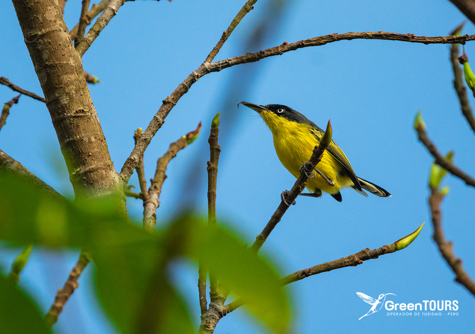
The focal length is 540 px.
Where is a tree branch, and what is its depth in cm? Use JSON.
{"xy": [338, 264], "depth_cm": 29.2}
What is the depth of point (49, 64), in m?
0.270
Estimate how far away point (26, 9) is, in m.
0.269
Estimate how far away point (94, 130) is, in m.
0.273
